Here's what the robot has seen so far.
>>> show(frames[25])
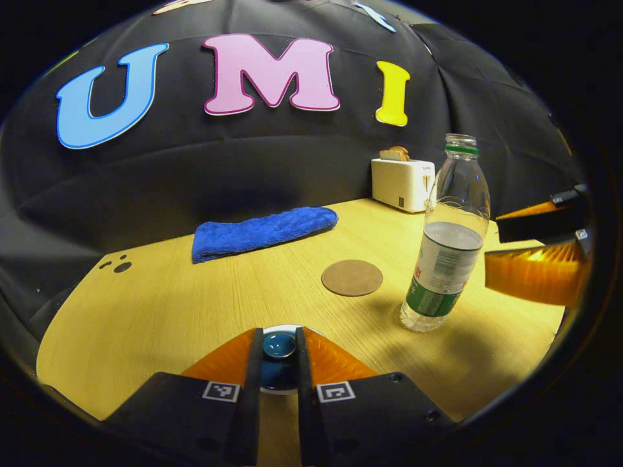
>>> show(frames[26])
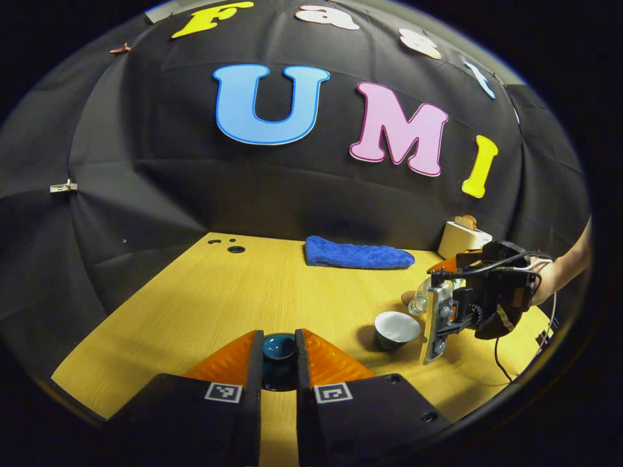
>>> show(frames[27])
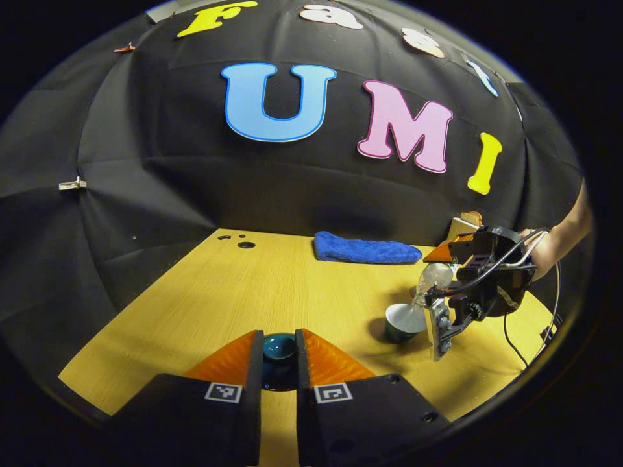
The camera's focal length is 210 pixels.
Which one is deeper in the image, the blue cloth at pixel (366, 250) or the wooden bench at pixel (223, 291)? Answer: the blue cloth
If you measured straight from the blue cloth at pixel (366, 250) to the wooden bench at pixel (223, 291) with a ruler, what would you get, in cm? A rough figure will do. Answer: 46 cm
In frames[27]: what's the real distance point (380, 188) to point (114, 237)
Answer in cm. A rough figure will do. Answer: 90 cm
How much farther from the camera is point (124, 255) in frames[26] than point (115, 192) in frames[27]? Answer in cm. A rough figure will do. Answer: 7 cm
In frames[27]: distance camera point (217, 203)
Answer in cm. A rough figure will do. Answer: 63 cm
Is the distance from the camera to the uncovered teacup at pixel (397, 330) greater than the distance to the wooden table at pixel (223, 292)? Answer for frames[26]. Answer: no
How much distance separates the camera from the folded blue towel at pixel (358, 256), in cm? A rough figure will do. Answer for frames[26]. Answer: 65 cm
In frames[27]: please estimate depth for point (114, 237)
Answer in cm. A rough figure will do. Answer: 45 cm
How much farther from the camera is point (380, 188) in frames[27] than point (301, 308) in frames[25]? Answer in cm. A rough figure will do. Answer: 39 cm
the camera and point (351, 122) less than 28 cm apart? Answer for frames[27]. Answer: no
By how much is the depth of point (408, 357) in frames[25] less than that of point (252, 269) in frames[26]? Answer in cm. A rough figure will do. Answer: 35 cm
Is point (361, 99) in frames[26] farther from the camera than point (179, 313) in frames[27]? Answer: yes
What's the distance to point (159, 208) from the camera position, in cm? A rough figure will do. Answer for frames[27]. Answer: 56 cm
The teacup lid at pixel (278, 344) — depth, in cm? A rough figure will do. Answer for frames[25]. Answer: 12 cm
